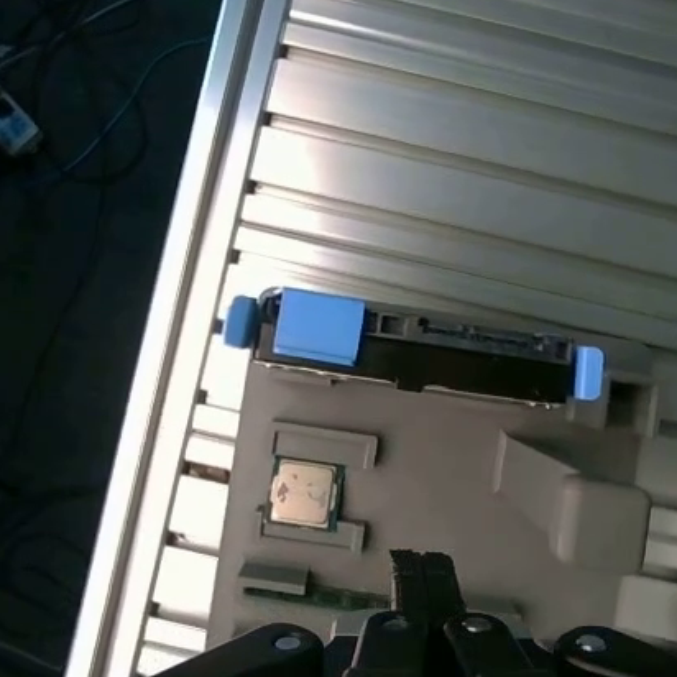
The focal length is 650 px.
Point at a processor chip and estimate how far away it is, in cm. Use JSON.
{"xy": [306, 492], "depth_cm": 34.2}
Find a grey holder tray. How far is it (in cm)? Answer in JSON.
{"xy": [442, 449], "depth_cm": 35.2}
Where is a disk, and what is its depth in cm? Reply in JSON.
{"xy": [475, 345], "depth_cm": 20.7}
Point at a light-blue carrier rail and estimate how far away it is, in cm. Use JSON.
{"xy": [316, 329], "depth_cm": 20.1}
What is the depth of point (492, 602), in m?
0.347
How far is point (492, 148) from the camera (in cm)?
36.6
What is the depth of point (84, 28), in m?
1.172
